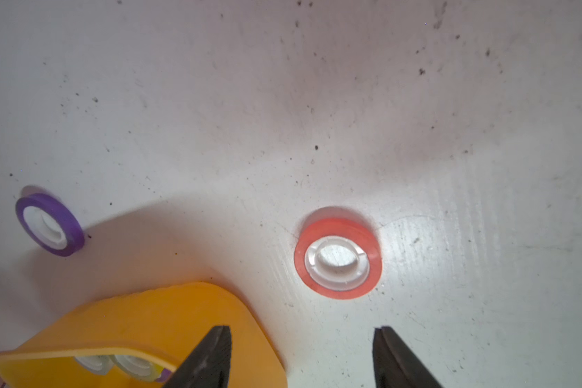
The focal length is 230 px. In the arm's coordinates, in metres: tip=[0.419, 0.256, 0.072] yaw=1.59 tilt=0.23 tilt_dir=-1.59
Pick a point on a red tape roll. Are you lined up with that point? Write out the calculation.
Red tape roll: pixel (337, 259)
Where the gripper would land: (331, 251)
Offset right in the image: about 0.004 m
Offset up in the image: about -0.005 m
Image right, in the arm's axes = (cos(yaw), sin(yaw)) = (cos(1.59), sin(1.59)) = (-0.019, 1.000)
Image up, in the arm's axes = (-sin(yaw), cos(yaw)) = (-1.000, -0.019)
Move = offset right * image right + offset up * image up = 0.004 * (-0.019, 1.000) + (-0.005) * (-1.000, -0.019) = (0.005, 0.004) m
Target = tip + move = (0.419, 0.256) + (0.005, 0.004) = (0.424, 0.260) m
Length of the move = sqrt(0.005^2 + 0.004^2) = 0.006 m
Lined up (within 0.02 m)? 0.006 < 0.02, so yes
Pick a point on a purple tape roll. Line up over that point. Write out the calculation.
Purple tape roll: pixel (49, 223)
Where the gripper would land: (331, 251)
Offset right in the image: about -0.242 m
Offset up in the image: about -0.012 m (as if seen from straight overhead; perspective puts the point's pixel above the landing spot)
Image right, in the arm's axes = (cos(yaw), sin(yaw)) = (cos(1.59), sin(1.59)) = (-0.019, 1.000)
Image up, in the arm's axes = (-sin(yaw), cos(yaw)) = (-1.000, -0.019)
Move = offset right * image right + offset up * image up = -0.242 * (-0.019, 1.000) + (-0.012) * (-1.000, -0.019) = (0.017, -0.242) m
Target = tip + move = (0.419, 0.256) + (0.017, -0.242) = (0.436, 0.014) m
Length of the move = sqrt(0.017^2 + (-0.242)^2) = 0.243 m
Lined up already (within 0.02 m)? 0.243 >= 0.02, so no
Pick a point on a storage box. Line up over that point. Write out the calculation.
Storage box: pixel (157, 317)
Where the gripper would land: (331, 251)
Offset right in the image: about -0.108 m
Offset up in the image: about -0.040 m
Image right, in the arm's axes = (cos(yaw), sin(yaw)) = (cos(1.59), sin(1.59)) = (-0.019, 1.000)
Image up, in the arm's axes = (-sin(yaw), cos(yaw)) = (-1.000, -0.019)
Move = offset right * image right + offset up * image up = -0.108 * (-0.019, 1.000) + (-0.040) * (-1.000, -0.019) = (0.042, -0.107) m
Target = tip + move = (0.419, 0.256) + (0.042, -0.107) = (0.461, 0.149) m
Length of the move = sqrt(0.042^2 + (-0.107)^2) = 0.115 m
Lined up already (within 0.02 m)? 0.115 >= 0.02, so no
